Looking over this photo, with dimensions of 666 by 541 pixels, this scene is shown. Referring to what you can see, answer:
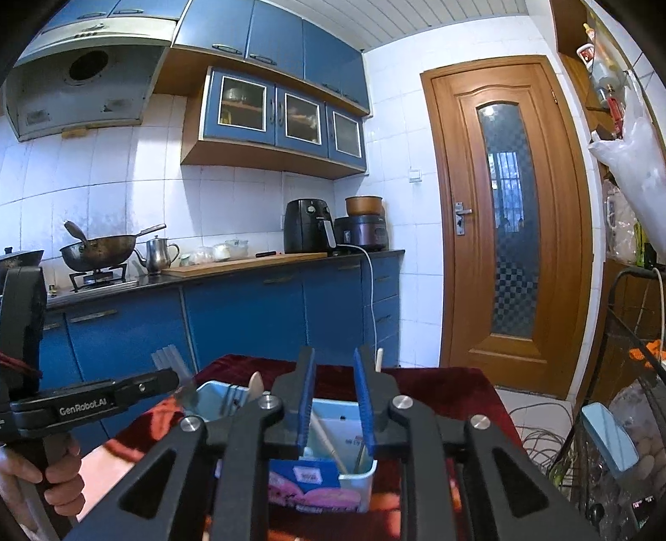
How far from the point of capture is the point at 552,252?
949mm

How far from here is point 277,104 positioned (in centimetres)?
109.3

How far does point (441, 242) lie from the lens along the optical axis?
54.34 inches

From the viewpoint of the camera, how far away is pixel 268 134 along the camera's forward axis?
3.521ft

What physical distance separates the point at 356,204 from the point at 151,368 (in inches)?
51.21

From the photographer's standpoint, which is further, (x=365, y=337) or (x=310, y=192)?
(x=310, y=192)

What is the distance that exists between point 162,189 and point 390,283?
133.2 centimetres

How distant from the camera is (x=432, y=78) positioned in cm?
120.8

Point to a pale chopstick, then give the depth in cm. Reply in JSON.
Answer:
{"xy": [328, 443], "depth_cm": 21.1}

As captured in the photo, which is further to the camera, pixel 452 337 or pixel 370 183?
pixel 370 183

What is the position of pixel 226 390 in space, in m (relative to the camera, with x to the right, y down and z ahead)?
(-0.119, 0.131, 0.248)

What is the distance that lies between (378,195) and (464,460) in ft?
5.48

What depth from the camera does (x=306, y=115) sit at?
123.8 cm

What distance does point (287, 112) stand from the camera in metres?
1.15

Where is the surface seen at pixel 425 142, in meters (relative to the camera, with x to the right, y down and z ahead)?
(0.546, -0.773, 1.345)

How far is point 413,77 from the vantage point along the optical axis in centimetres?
129.6

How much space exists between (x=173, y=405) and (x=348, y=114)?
174.1 cm

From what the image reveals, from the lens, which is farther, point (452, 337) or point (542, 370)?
point (452, 337)
